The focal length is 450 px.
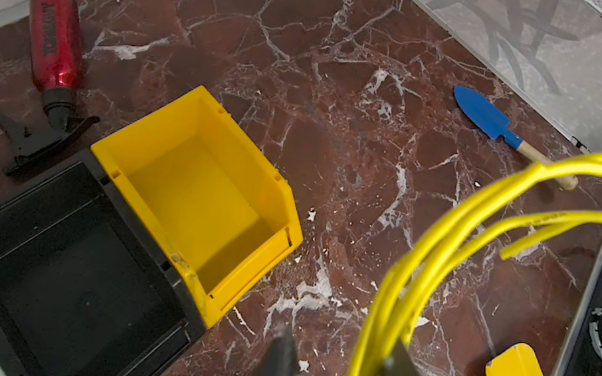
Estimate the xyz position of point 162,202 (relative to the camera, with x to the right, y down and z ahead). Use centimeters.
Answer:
(-14.2, 0.9, 48.8)

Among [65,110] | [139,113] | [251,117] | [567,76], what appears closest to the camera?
[65,110]

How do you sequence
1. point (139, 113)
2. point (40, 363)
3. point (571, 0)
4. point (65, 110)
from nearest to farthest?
point (40, 363) → point (65, 110) → point (139, 113) → point (571, 0)

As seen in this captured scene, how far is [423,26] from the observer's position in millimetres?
702

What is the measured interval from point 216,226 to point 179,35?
0.248 metres

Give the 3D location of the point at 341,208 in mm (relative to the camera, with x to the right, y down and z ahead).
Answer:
(50, 20, 541)

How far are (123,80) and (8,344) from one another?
28.5cm

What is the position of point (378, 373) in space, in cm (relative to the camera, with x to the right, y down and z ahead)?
(1.6, 3.4, 9.6)

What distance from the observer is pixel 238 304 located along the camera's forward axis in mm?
475

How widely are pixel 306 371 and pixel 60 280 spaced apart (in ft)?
0.790

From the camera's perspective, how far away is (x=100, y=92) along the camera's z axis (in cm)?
52.2

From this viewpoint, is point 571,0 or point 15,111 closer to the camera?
point 15,111

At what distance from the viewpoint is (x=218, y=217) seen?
49.9 cm

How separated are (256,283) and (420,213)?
21.9 cm

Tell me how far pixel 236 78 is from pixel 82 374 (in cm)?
32.9

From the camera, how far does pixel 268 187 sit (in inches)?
18.24

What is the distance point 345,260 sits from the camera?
0.519 metres

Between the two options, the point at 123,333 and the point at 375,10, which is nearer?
the point at 123,333

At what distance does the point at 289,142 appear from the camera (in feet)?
1.830

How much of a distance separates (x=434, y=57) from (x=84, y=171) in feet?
1.684

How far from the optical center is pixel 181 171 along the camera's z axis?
0.505 m

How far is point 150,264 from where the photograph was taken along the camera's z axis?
1.349ft
